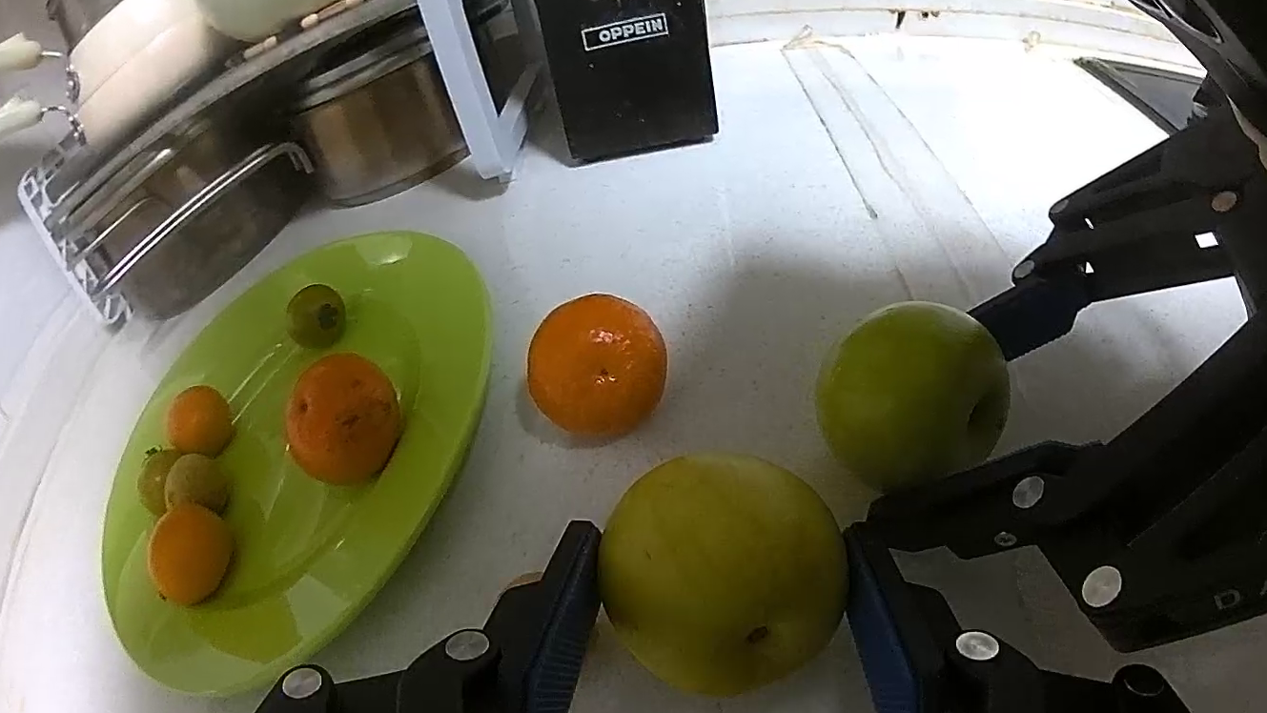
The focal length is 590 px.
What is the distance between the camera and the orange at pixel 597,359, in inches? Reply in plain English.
In camera coordinates, the orange at pixel 597,359 has a depth of 6.1 inches.
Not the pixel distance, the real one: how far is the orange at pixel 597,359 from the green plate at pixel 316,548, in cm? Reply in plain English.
The distance of the orange at pixel 597,359 from the green plate at pixel 316,548 is about 11.5 centimeters.
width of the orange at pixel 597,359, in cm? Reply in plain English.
The estimated width of the orange at pixel 597,359 is 4.0 centimeters.
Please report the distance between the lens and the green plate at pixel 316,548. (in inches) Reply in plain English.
The camera sees the green plate at pixel 316,548 at a depth of 6.0 inches.
